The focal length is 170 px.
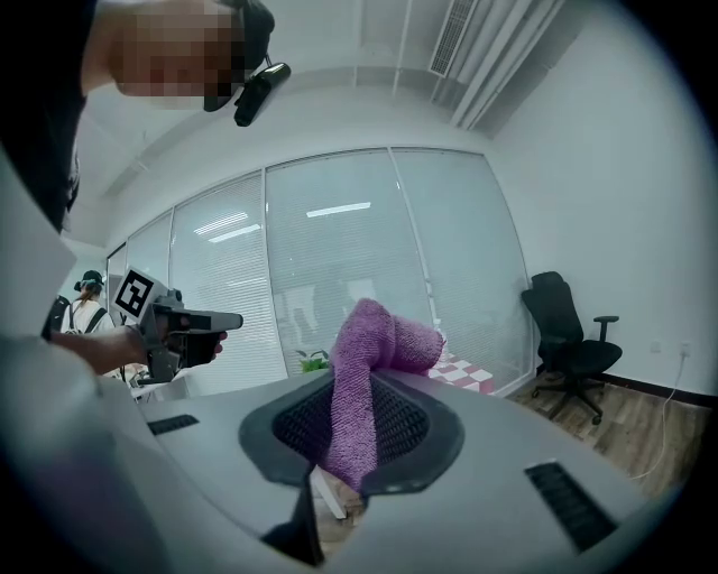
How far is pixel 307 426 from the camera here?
0.07m

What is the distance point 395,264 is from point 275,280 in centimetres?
87.1

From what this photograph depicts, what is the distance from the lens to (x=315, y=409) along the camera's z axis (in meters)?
0.07

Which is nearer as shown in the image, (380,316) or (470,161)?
(380,316)

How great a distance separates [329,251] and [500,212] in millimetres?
1619

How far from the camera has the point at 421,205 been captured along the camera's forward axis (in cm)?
122.6

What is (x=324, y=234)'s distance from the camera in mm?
1191

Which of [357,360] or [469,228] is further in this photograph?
[469,228]

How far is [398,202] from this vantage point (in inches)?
48.35

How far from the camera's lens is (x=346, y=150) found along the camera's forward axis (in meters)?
1.25

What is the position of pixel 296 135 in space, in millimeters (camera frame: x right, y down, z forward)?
(-580, -1442, 1270)

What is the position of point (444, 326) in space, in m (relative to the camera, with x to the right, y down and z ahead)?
(0.643, 0.311, 1.140)

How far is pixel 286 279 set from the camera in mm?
1156

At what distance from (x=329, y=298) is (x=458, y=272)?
0.98m

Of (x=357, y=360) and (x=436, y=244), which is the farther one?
(x=436, y=244)

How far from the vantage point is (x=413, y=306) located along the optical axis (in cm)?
116.3

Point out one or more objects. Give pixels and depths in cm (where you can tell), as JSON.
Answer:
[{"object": "cloth", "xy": [375, 362], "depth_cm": 9.9}, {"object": "black office chair", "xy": [571, 348]}]

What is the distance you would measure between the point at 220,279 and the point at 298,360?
88.6 cm
